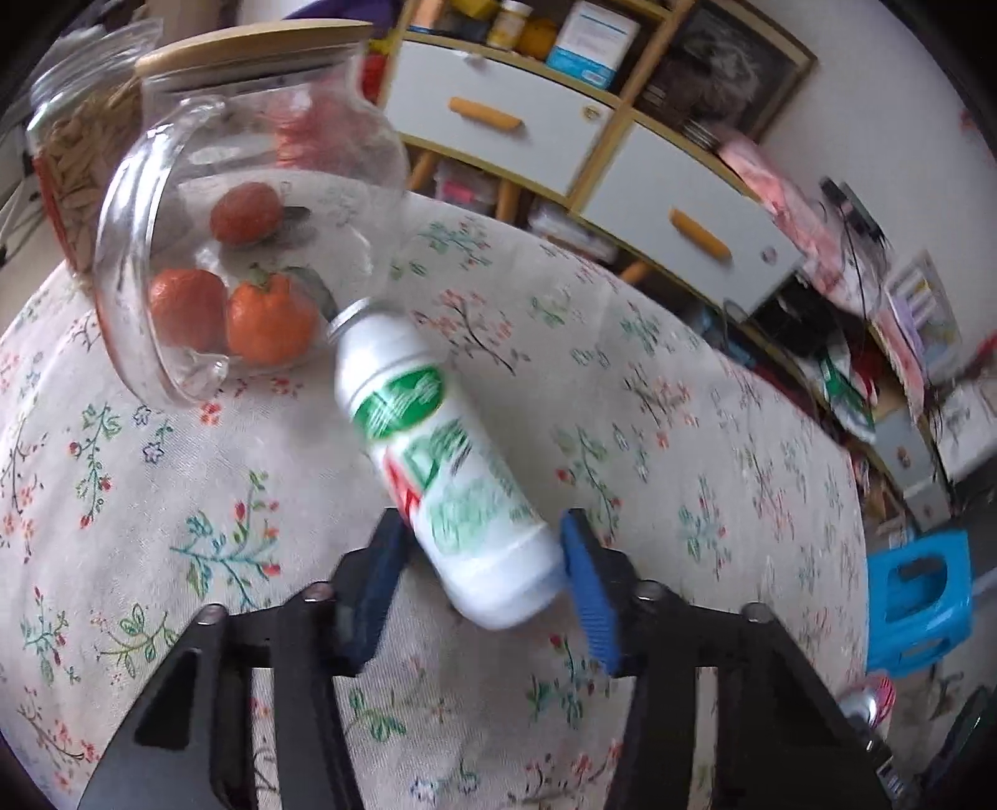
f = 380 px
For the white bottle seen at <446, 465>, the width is 3cm.
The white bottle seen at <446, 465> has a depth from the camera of 11cm.
